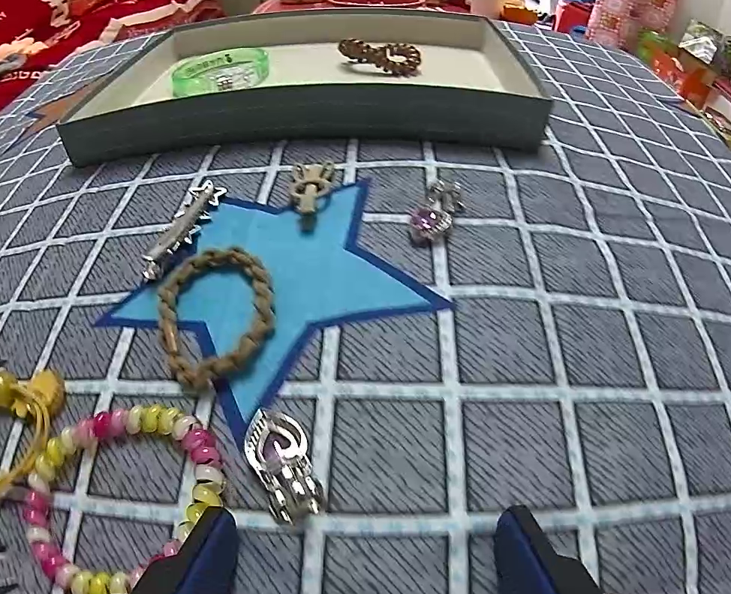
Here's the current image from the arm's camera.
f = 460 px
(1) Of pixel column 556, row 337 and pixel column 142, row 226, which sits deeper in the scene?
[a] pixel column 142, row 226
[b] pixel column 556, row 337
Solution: a
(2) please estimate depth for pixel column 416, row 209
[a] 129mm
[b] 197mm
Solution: b
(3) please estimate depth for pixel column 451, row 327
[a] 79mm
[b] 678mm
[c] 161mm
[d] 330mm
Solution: c
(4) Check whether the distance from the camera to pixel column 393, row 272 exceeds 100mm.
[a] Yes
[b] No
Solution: a
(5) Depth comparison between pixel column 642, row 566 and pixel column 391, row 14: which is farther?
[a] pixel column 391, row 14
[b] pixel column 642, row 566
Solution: a
